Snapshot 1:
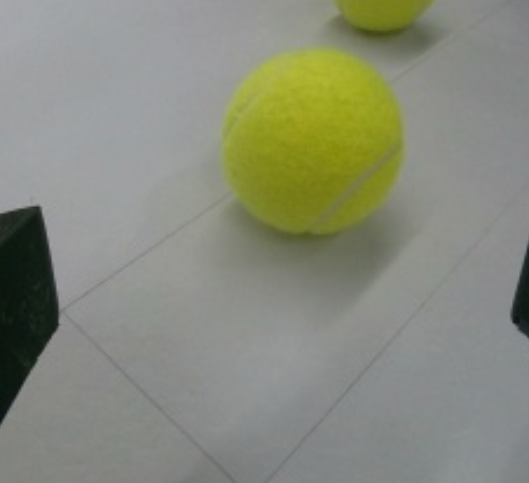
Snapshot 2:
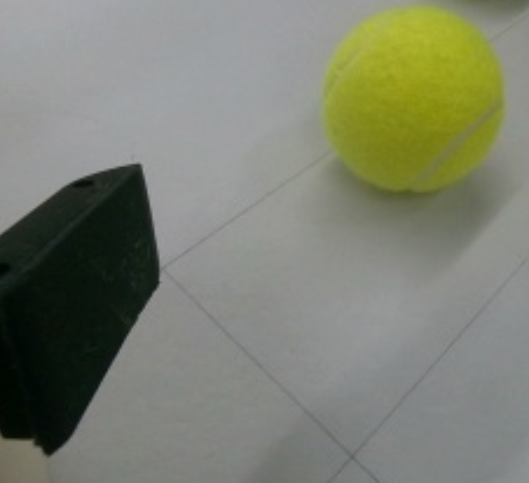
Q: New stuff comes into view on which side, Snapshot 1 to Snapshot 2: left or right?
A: left
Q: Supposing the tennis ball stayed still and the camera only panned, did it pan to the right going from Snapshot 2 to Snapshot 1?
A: yes
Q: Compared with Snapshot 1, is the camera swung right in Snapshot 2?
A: no
